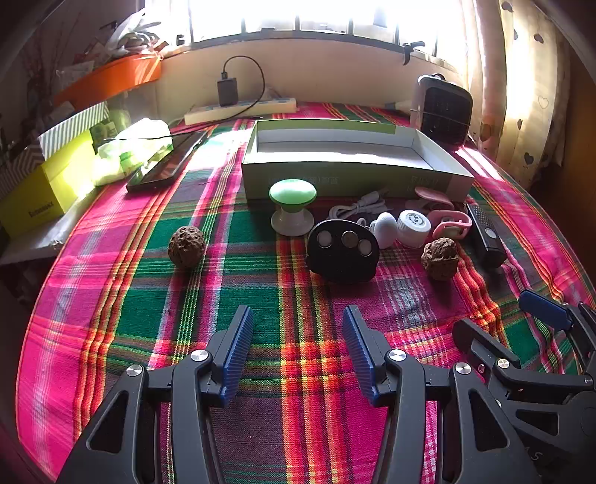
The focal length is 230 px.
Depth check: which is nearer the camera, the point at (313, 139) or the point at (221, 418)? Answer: point at (221, 418)
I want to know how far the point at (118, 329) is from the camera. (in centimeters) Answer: 11
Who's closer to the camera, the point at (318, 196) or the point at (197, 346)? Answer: point at (197, 346)
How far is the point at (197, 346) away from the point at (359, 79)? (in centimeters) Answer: 68
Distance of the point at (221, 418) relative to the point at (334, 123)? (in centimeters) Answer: 33
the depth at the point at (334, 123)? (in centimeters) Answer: 28
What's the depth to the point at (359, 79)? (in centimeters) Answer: 48
